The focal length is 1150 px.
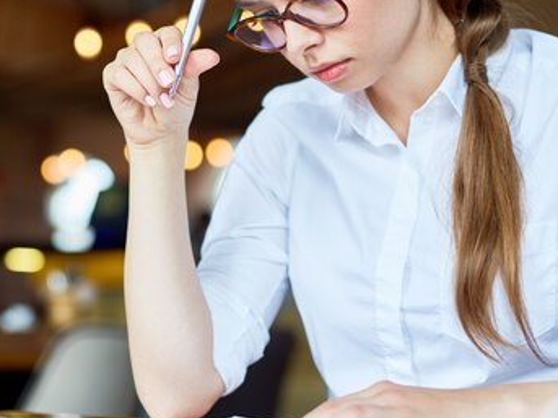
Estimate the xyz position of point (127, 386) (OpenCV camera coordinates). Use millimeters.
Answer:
(-348, 408, 2654)

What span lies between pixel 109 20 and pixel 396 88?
8.81 meters

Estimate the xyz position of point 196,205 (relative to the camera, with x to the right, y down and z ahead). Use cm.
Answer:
(-79, -3, 1094)

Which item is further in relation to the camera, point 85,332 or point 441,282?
point 85,332

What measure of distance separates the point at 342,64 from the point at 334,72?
1cm

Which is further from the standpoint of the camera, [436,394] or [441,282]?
[441,282]

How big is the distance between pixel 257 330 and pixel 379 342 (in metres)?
0.15

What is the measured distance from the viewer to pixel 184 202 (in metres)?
1.25

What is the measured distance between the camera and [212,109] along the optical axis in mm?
9842

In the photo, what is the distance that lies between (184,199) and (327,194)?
0.78ft

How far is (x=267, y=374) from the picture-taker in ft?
6.38

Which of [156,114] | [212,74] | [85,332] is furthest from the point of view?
[212,74]

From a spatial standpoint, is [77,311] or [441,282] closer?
[441,282]

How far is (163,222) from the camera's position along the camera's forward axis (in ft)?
3.98

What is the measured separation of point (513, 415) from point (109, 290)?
527 cm

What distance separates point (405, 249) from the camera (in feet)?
4.22

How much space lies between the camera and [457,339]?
1269 mm

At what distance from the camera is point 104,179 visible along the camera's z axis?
34.2ft

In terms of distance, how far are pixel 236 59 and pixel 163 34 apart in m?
7.22

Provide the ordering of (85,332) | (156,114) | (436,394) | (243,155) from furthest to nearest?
(85,332), (243,155), (156,114), (436,394)

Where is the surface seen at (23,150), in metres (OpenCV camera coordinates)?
(-2.62, -0.60, 11.73)

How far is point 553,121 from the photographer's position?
1260 millimetres

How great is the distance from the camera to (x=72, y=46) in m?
9.67
